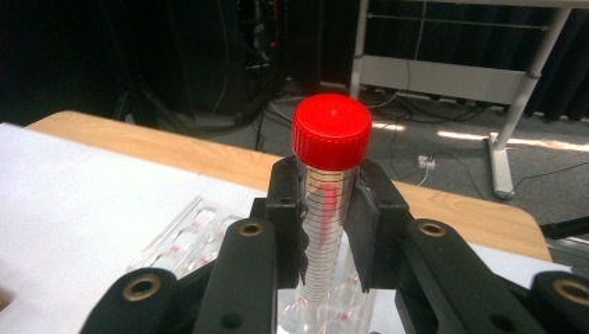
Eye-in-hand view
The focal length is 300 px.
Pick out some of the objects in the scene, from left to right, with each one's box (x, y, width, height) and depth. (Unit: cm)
1. white metal table frame: [350, 0, 239, 199]; 124.5 cm
2. white power socket: [418, 156, 17, 14]; 143.3 cm

